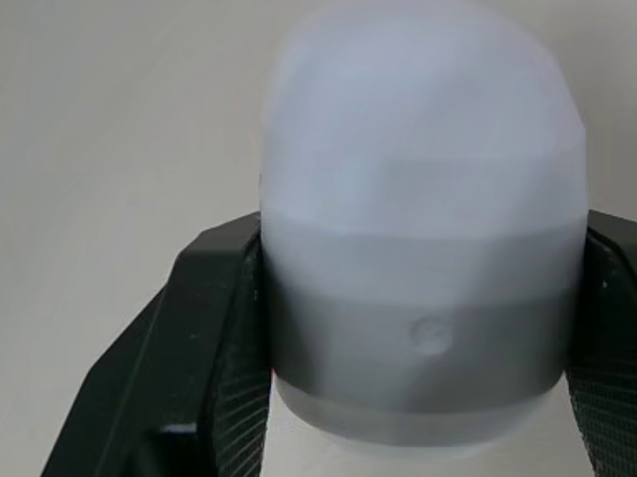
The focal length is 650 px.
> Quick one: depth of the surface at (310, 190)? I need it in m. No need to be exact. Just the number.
0.08
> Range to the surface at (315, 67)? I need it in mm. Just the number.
78
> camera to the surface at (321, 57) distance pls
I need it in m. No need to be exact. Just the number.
0.08
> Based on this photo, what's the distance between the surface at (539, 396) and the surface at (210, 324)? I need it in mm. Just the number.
41
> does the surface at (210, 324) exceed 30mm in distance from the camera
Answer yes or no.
Yes.
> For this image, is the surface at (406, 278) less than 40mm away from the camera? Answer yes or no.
No.
